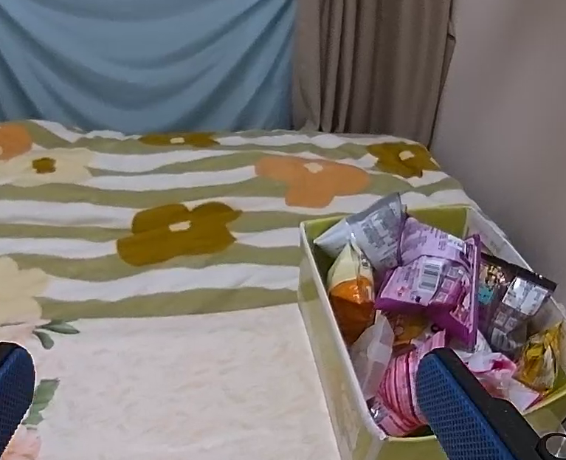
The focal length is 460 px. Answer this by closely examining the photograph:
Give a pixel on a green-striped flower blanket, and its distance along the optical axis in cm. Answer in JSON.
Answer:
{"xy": [95, 218], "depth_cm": 100.5}

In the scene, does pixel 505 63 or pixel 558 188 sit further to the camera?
pixel 505 63

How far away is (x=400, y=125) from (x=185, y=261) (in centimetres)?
111.9

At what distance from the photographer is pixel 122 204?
1056 mm

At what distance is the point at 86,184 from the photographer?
3.591 feet

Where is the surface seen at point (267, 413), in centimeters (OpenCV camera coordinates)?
(-1.3, 19.5, 45.6)

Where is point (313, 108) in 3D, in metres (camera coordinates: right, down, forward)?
(0.112, -0.428, 1.576)

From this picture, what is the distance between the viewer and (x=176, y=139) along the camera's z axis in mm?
1380

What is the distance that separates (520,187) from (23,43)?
5.688 feet

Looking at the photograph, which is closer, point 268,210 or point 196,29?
point 268,210

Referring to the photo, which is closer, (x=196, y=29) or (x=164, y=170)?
(x=164, y=170)

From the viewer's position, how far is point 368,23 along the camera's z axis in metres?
1.459

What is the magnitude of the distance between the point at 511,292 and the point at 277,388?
0.911 feet

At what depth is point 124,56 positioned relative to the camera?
1497 millimetres

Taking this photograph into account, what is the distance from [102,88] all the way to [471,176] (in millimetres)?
1351

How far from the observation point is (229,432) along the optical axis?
1.419 feet

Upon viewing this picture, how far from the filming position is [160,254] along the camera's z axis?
3.040ft

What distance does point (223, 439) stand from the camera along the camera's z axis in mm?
424
